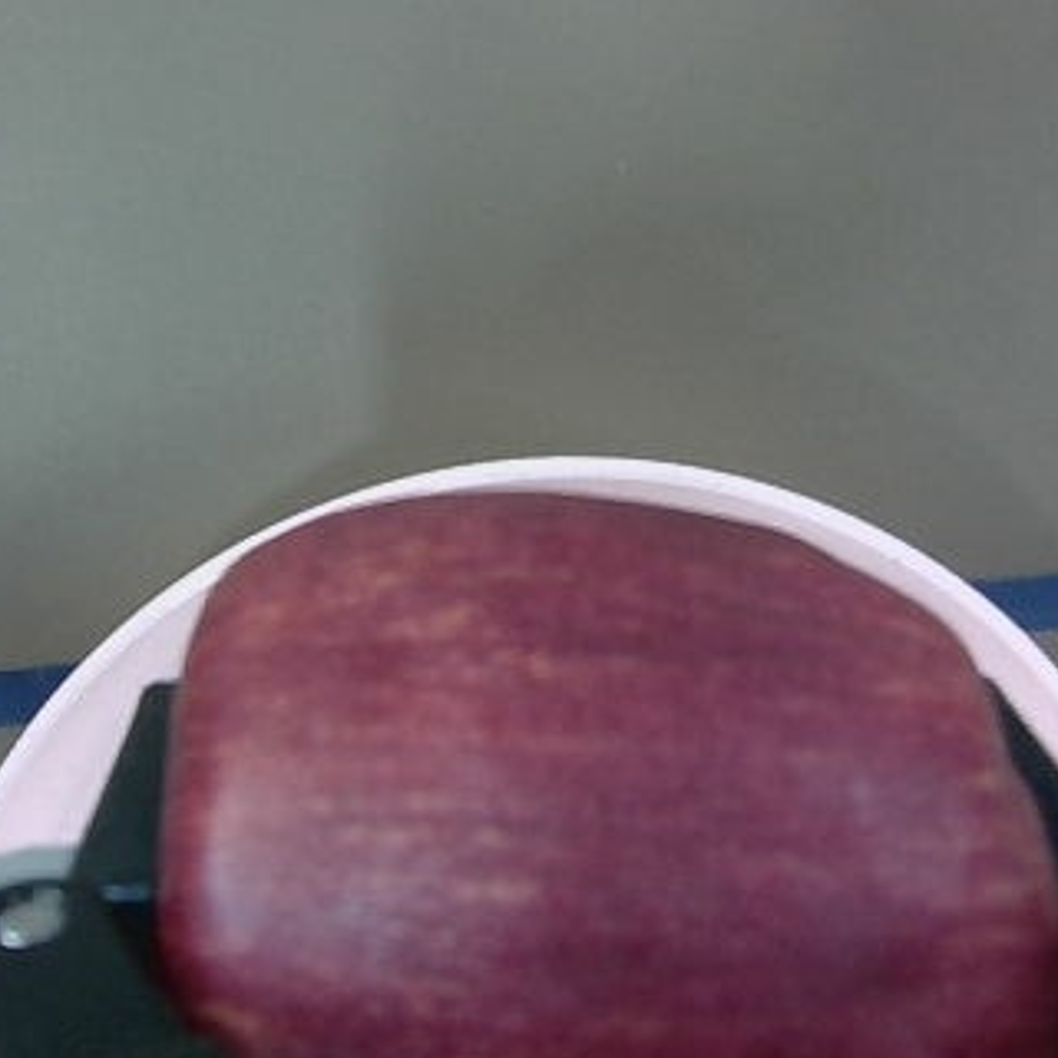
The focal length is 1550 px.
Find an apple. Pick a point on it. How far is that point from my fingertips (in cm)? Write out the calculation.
Where the fingertips would meet: at (568, 757), depth ≈ 15.9 cm
Apple: at (603, 841), depth ≈ 11.3 cm
Forward = object depth - fingertip depth = 11.3 - 15.9 = -4.6 cm
Right of the fingertips ≈ -0.1 cm
Down from the fingertips ≈ -0.5 cm
Distance = √(forward² + right² + down²) = √((-4.6)² + (-0.1)² + (-0.5)²) = 4.6 cm
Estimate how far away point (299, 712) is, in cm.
12.1
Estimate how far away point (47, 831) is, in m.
0.238
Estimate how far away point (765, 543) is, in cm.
14.5
